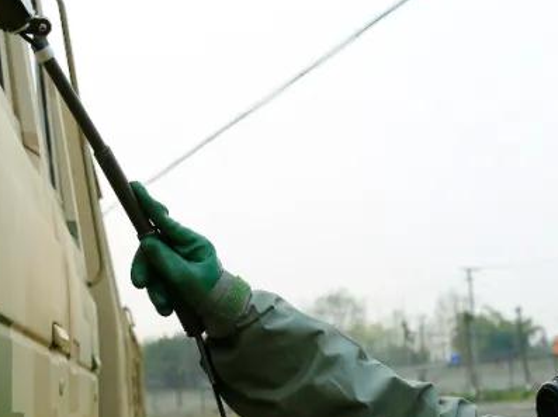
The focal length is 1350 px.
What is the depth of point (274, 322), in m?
1.86
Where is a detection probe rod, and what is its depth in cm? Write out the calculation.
Location: (106, 162)
Edges: (35, 38), (200, 332)
Size in the image = √((200 - 35)² + (332 - 38)²) = 337 px
Real size ≈ 42.9 cm
Depth = focal length · real size / size in the image = 1350 · 42.9 / 337 = 171.9 cm
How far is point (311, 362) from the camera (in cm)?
188.3
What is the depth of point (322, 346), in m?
1.89
